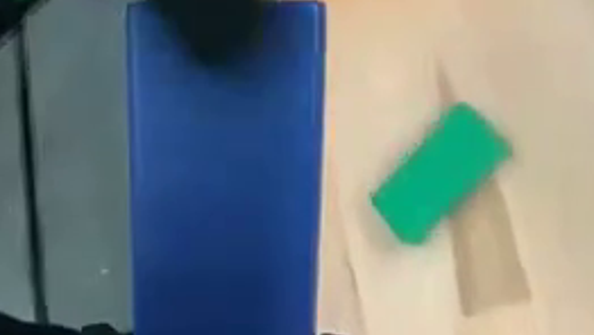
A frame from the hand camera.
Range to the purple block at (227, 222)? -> The depth of the purple block at (227, 222) is 9.5 centimetres.
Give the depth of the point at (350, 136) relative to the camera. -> From the viewpoint of this photo, the point at (350, 136) is 38.4 centimetres away.
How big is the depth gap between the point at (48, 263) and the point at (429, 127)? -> Relative to the point at (429, 127), the point at (48, 263) is further back by 174.3 centimetres.
